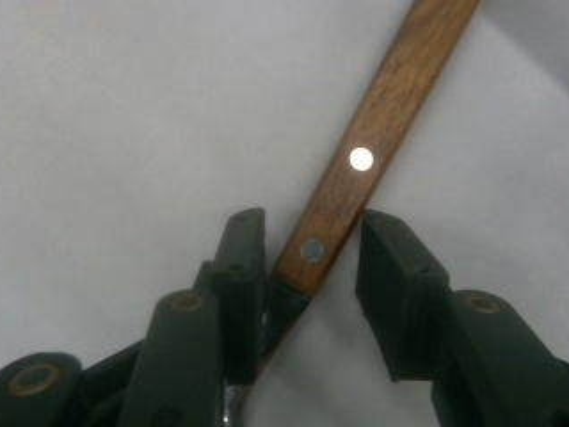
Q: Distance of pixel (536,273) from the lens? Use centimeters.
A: It's roughly 11.0 centimeters from the lens.
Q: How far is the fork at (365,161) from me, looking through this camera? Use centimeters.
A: 9.2 centimeters or so.
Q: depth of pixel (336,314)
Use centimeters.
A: It's roughly 11.1 centimeters from the lens.
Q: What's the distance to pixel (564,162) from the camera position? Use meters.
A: That's 0.111 meters.
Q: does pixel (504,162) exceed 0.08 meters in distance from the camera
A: yep
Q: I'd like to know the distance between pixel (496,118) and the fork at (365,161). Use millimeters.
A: Estimated: 49 millimeters.
